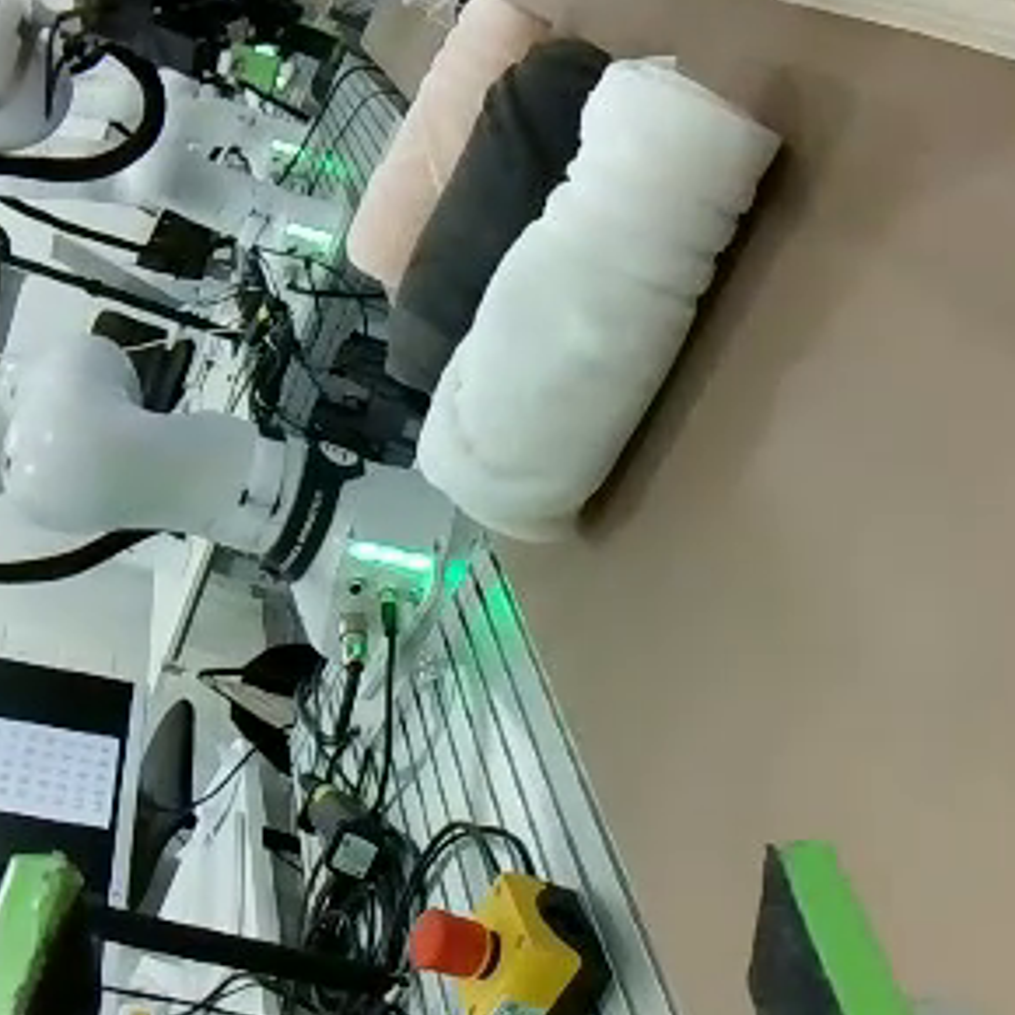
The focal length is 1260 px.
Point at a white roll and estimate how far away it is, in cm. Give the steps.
Position in the image: (558, 372)
Opposite edges: (476, 520), (706, 91)
Size in the image = sqrt((706 - 476)^2 + (520 - 91)^2) = 487 px
Real size: about 20.8 cm
Distance from the camera = focal length * real size / size in the image = 1260 * 20.8 / 487 = 53.8 cm
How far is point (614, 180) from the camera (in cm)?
49.4
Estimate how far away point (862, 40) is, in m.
0.474
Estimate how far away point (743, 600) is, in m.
0.447
